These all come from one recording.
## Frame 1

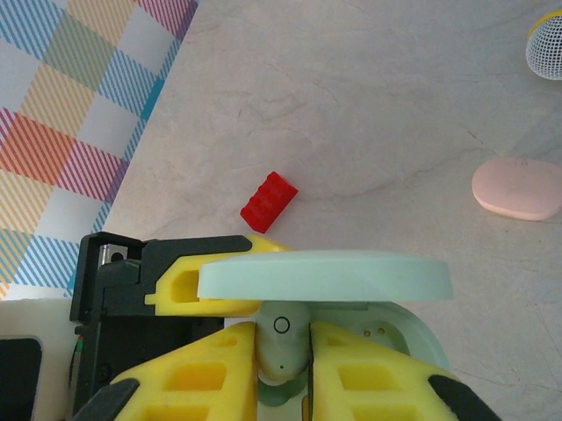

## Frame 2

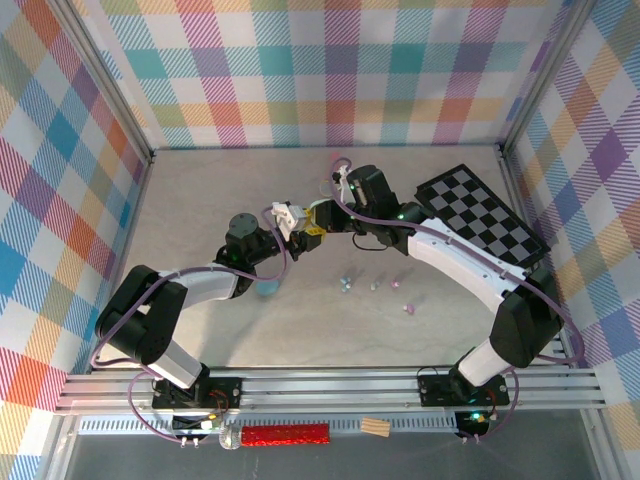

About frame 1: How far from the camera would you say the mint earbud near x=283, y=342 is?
Approximately 0.083 metres
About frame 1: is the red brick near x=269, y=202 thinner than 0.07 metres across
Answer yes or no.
Yes
